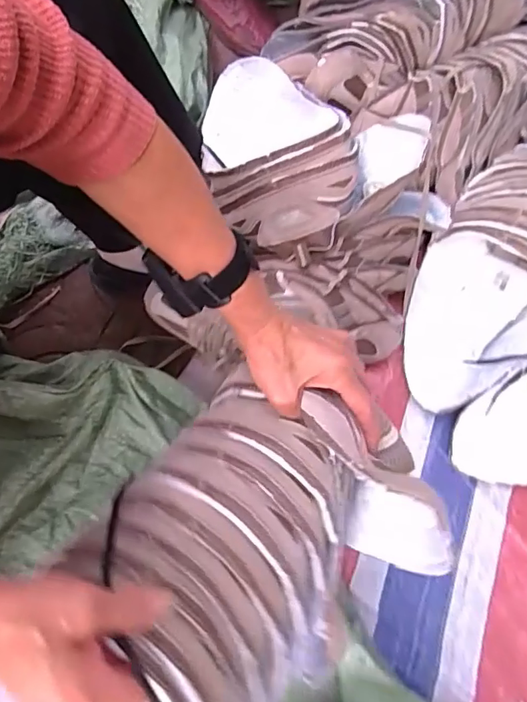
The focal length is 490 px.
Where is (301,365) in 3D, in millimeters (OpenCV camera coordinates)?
(26, 7, 419)

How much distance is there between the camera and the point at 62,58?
22.3 centimetres

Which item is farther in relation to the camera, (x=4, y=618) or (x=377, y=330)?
(x=377, y=330)

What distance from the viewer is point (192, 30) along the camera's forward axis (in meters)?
0.785

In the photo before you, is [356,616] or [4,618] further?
[356,616]

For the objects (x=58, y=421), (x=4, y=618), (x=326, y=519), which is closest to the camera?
(x=4, y=618)

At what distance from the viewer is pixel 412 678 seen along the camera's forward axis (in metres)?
0.671

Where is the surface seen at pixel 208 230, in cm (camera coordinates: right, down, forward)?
(-4.1, -8.9, 34.6)

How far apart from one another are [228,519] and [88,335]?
0.391 m

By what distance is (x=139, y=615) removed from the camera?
1.132 feet

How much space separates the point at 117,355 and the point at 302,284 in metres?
0.235

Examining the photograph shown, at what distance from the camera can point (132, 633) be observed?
1.113 ft

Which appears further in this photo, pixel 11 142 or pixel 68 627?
pixel 68 627

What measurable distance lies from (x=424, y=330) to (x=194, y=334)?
0.303 m

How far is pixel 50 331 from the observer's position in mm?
682

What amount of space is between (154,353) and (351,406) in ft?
1.153

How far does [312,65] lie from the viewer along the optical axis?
63.5 cm

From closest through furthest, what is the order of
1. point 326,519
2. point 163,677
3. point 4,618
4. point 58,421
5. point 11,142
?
point 11,142
point 4,618
point 163,677
point 326,519
point 58,421

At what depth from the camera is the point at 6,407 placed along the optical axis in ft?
1.823

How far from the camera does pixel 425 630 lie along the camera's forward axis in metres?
0.682

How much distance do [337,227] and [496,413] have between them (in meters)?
0.305

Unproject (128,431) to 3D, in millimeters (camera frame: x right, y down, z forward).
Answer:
(-180, 99, 655)

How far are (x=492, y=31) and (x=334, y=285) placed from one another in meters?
0.520
